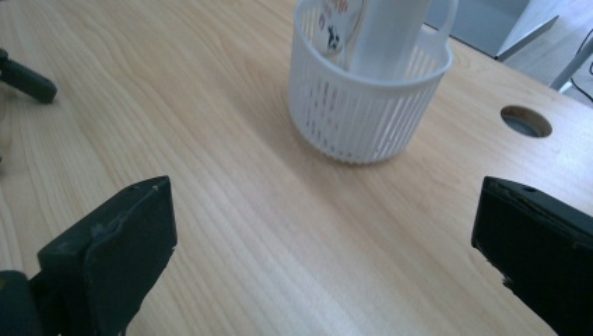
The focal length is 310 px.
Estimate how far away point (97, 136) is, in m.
0.267
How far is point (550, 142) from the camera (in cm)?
29.6
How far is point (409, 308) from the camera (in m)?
0.191
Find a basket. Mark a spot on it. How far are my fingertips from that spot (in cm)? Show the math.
Where the fingertips would meet: at (320, 185), depth ≈ 11.2 cm
Basket: at (357, 114), depth ≈ 20.7 cm
Forward = object depth − fingertip depth = 20.7 − 11.2 = 9.5 cm
Right of the fingertips ≈ 3.3 cm
Down from the fingertips ≈ -4.3 cm
Straight-line distance = √(forward² + right² + down²) = √(9.5² + 3.3² + (-4.3)²) = 10.9 cm
